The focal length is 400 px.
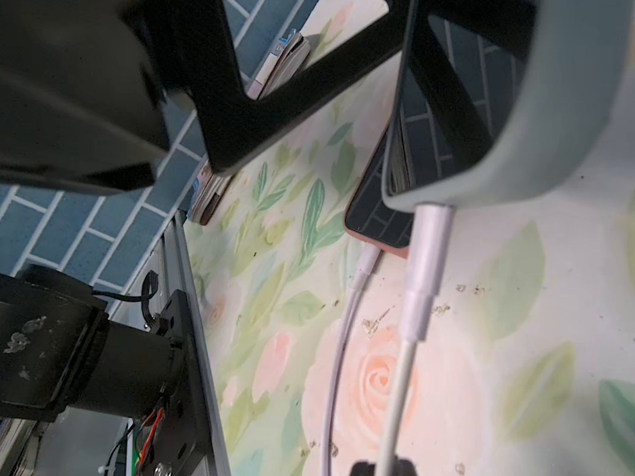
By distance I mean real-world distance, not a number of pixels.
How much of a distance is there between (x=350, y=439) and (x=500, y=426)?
2.92 inches

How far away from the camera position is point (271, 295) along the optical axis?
295 mm

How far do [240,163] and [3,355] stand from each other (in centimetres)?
24.9

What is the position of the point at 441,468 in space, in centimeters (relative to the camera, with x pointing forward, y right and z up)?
(14.2, 4.6, -7.9)

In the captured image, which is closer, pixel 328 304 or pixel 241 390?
pixel 328 304

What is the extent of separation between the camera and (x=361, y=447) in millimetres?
175

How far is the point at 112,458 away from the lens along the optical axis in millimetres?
394

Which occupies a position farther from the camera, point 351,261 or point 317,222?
point 317,222

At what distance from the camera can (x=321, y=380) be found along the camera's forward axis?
0.706 feet

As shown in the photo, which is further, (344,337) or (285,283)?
(285,283)

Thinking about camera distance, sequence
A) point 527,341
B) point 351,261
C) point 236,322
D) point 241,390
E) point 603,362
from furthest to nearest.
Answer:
1. point 236,322
2. point 241,390
3. point 351,261
4. point 527,341
5. point 603,362

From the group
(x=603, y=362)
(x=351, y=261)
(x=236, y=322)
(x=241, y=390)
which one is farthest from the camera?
(x=236, y=322)

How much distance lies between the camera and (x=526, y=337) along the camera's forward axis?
136mm

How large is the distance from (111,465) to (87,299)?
16.6cm

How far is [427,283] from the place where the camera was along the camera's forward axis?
73mm

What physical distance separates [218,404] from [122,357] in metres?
0.085

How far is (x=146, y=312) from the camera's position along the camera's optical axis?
0.414 meters

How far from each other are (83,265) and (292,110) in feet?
1.921

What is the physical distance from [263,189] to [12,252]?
0.383 metres

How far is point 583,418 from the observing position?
112 millimetres

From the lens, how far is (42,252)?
58.2cm

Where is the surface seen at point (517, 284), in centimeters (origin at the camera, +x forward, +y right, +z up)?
(14.7, 7.8, -1.7)

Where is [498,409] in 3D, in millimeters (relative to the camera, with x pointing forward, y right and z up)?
(134, 64, -56)
